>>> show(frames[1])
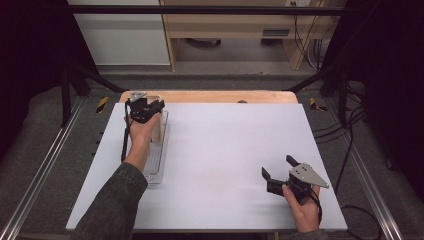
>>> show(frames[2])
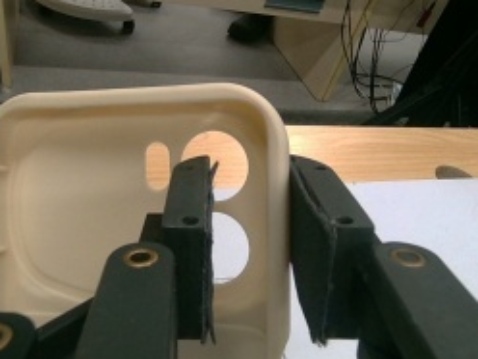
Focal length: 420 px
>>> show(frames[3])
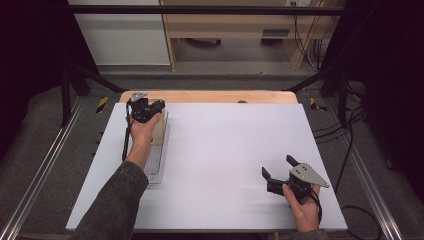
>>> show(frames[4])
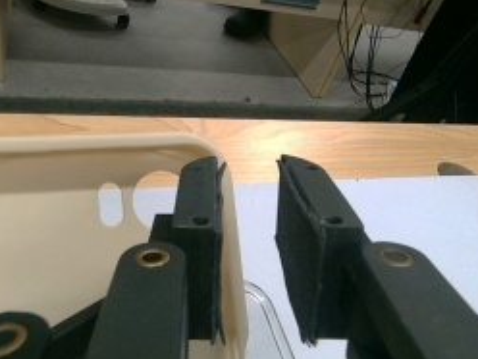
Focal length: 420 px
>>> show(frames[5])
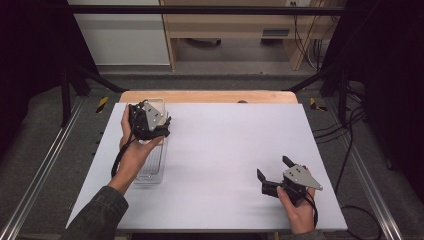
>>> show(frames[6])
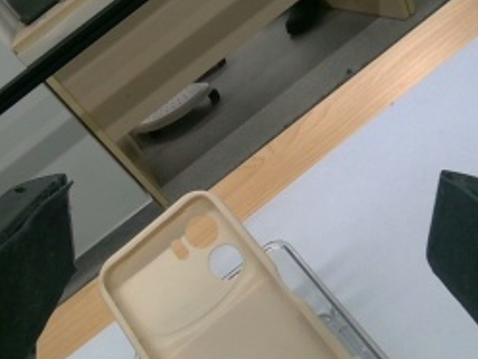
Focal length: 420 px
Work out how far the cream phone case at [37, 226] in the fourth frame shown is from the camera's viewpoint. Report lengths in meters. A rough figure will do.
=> 0.1 meters
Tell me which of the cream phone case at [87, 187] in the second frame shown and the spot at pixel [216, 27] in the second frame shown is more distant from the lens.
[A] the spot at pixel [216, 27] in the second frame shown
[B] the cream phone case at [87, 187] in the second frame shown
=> A
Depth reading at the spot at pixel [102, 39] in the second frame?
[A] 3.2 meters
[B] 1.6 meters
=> B
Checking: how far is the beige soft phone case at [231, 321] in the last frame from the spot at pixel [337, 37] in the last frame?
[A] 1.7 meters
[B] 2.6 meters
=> A
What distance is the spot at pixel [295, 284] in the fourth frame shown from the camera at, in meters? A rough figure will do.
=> 0.1 meters
